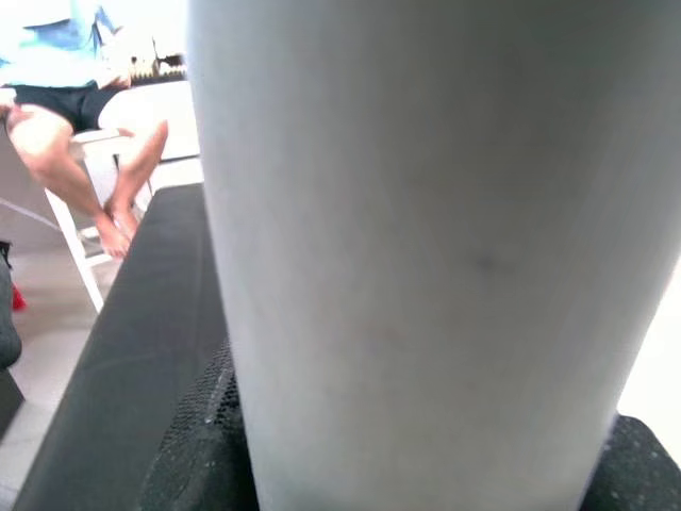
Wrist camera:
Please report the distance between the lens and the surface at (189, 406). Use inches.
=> About 2.6 in.
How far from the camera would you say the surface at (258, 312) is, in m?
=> Its depth is about 0.063 m.
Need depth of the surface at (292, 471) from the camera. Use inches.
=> Estimated at 2.4 in.
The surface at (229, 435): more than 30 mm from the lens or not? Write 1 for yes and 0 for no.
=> 1
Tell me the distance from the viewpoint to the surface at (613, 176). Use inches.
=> Somewhere near 1.9 in.
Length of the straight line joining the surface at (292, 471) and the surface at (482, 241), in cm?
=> That's roughly 4.1 cm.
